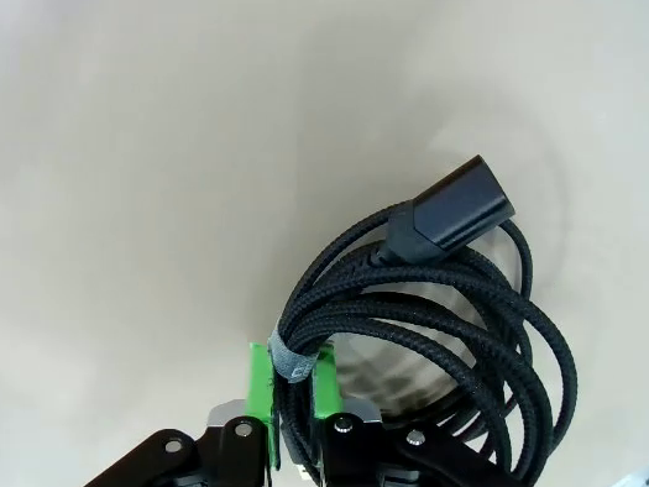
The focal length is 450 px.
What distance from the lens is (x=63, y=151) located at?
0.129m

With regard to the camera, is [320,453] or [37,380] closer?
[320,453]

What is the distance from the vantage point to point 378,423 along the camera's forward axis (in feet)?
0.351

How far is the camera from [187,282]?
5.90 inches

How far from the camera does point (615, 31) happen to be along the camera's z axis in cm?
13.2

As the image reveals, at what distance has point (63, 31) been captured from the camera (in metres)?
0.116

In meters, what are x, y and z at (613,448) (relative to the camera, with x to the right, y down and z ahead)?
(0.179, 0.122, 0.213)

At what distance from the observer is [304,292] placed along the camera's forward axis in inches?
5.09

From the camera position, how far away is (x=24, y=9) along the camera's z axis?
4.35 inches

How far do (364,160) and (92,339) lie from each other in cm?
12.1

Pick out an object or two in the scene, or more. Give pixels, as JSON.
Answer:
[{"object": "coiled black braided cable", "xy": [446, 325]}]

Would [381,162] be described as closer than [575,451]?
Yes

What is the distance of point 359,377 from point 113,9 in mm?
157

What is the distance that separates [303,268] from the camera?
0.499 feet

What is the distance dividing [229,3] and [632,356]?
0.236 meters

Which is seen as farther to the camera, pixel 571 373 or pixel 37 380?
pixel 37 380

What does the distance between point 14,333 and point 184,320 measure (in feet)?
0.251

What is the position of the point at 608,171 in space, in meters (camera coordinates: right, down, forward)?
(0.113, -0.029, 0.151)
